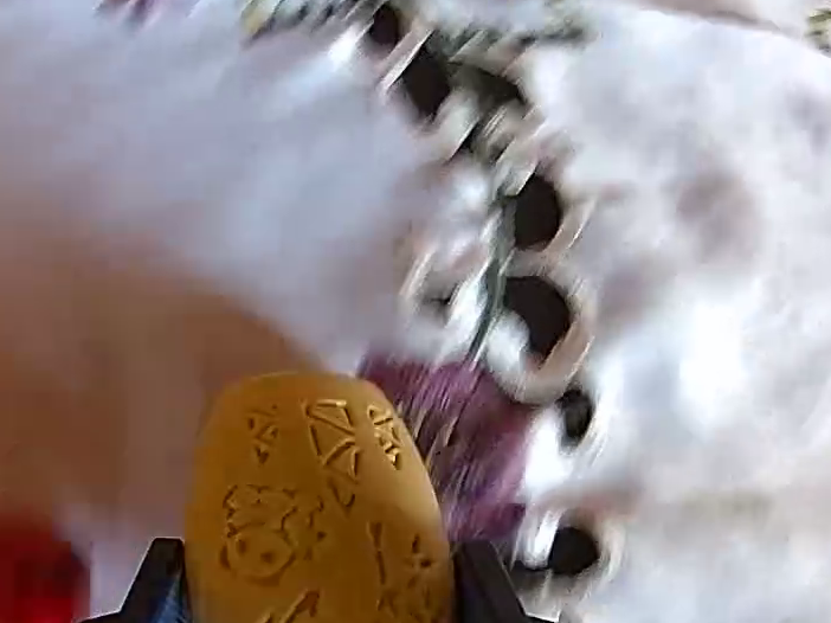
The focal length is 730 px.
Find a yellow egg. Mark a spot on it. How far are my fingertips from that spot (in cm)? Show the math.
Where the fingertips would meet: pixel (325, 565), depth ≈ 12.9 cm
Yellow egg: pixel (320, 571), depth ≈ 10.0 cm
Forward = object depth - fingertip depth = 10.0 - 12.9 = -2.9 cm
Right of the fingertips ≈ -0.1 cm
Down from the fingertips ≈ -0.7 cm
Straight-line distance = √(forward² + right² + down²) = √((-2.9)² + (-0.1)² + (-0.7)²) = 3.0 cm
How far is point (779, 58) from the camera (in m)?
0.18
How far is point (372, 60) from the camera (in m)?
0.17
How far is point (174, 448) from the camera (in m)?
0.14
